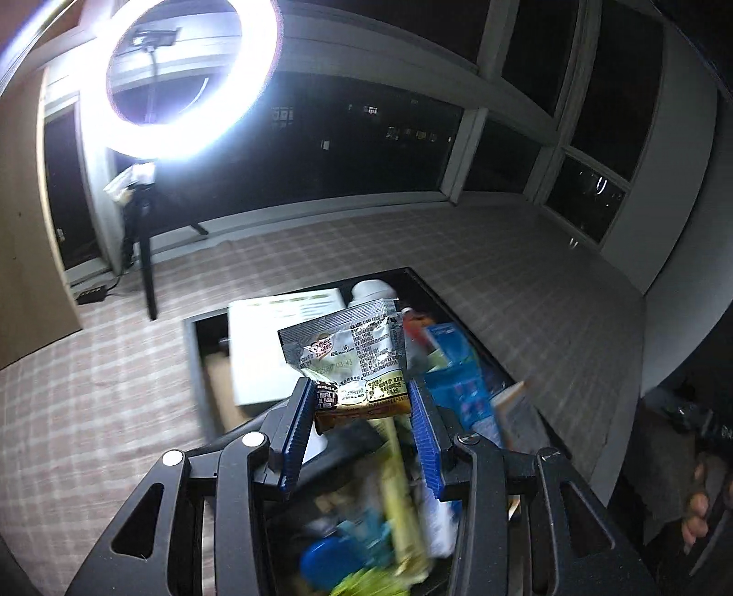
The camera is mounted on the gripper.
The estimated depth of the black tripod @ 147,275 from the camera is 0.30 meters.
The estimated depth of the spot at pixel 416,223 from the camera is 0.64 meters.
The estimated depth of the spot at pixel 312,316 from the camera is 0.29 meters.
The estimated depth of the spot at pixel 290,195 from the camera is 0.55 meters.
The estimated depth of the spot at pixel 398,350 from the camera is 0.13 meters.
